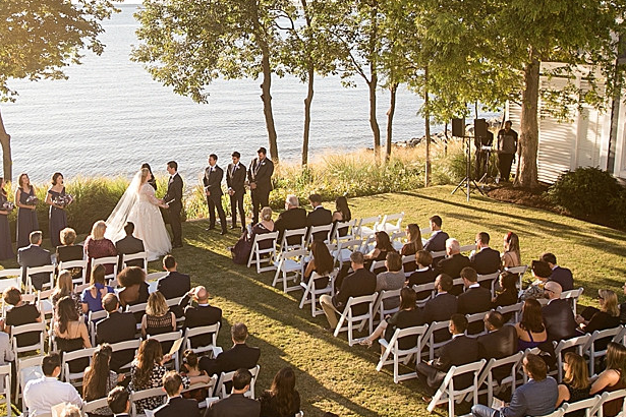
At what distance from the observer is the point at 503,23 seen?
1822 centimetres

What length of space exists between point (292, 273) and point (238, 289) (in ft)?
3.62

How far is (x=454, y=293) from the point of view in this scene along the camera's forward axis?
39.9ft

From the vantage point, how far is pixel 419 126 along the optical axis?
3029 inches

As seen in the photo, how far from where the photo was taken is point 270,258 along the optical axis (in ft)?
52.3

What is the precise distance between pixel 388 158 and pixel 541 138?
5.56 metres

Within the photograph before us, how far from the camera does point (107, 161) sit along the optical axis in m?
50.2

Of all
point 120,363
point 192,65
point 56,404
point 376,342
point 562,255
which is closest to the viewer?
point 56,404

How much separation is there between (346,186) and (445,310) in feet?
40.9

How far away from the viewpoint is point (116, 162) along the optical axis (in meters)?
49.8

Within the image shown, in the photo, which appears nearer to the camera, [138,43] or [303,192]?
[303,192]

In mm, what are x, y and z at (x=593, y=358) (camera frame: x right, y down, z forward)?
(3740, 1976, 10945)

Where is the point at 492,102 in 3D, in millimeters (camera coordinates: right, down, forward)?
(4831, -3013, 20809)

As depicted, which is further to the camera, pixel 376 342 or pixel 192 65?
pixel 192 65

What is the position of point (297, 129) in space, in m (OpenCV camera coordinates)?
(-1.58, -7.29, 66.23)

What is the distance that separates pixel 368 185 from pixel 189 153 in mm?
32393

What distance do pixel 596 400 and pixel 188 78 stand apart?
1895 cm

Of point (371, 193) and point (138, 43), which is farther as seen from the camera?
point (138, 43)

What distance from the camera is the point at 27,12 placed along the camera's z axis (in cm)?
1981

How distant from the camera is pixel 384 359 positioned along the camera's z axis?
36.7 ft

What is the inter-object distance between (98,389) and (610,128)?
17887 millimetres

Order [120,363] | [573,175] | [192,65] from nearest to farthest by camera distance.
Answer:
[120,363], [573,175], [192,65]

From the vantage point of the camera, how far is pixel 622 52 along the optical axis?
2116cm
